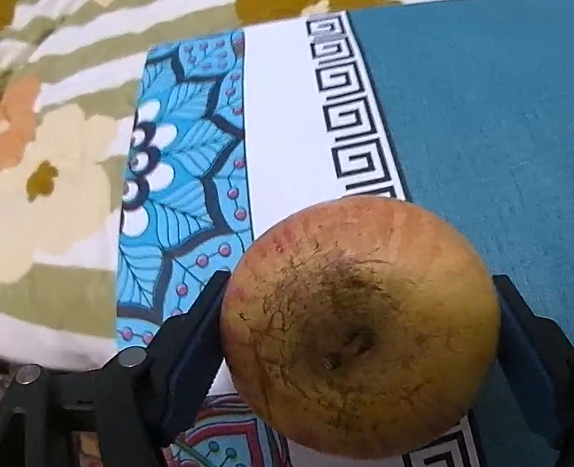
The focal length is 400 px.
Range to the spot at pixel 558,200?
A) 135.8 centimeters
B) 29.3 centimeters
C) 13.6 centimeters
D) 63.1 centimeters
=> C
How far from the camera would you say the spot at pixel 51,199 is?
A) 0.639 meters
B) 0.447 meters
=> B
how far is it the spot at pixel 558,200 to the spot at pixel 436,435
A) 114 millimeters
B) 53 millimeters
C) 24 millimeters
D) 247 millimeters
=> A
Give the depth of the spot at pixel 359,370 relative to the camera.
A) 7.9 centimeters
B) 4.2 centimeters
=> A
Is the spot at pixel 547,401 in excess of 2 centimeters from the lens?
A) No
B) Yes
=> B
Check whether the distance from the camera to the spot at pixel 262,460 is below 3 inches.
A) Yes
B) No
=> B
